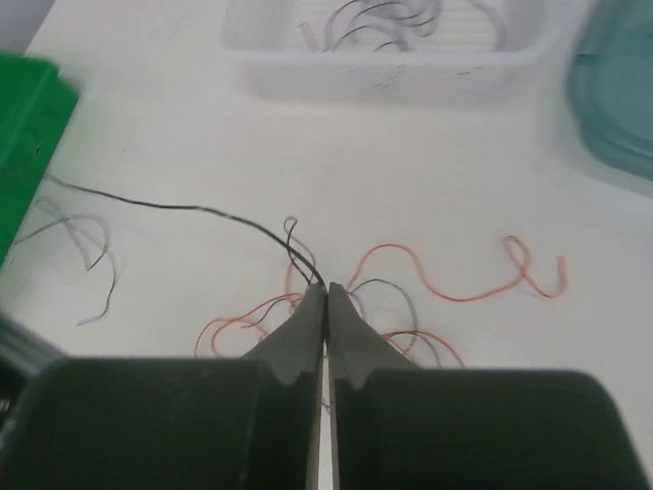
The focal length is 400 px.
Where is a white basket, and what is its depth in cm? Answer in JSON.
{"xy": [463, 60], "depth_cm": 36.1}
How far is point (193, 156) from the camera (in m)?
0.53
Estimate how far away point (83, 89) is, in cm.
61.0
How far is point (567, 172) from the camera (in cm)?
41.3
